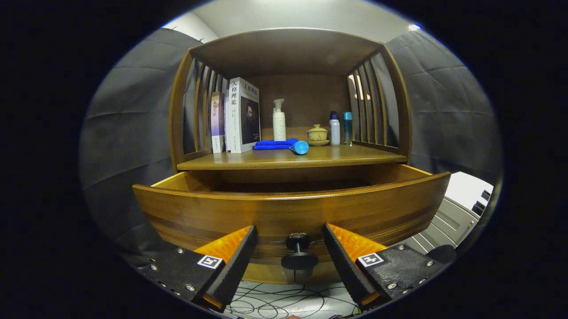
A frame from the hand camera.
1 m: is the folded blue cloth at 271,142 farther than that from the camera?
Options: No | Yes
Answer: No
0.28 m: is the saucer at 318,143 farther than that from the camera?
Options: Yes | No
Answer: Yes
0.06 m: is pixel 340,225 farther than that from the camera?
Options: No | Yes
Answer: Yes
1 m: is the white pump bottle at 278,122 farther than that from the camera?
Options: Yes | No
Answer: No
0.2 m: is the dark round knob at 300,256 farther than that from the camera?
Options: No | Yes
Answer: No
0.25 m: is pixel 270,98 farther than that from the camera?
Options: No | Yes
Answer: Yes
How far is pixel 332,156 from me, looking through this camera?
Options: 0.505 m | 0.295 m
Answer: 0.295 m
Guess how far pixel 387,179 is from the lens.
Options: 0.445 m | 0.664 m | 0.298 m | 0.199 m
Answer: 0.298 m
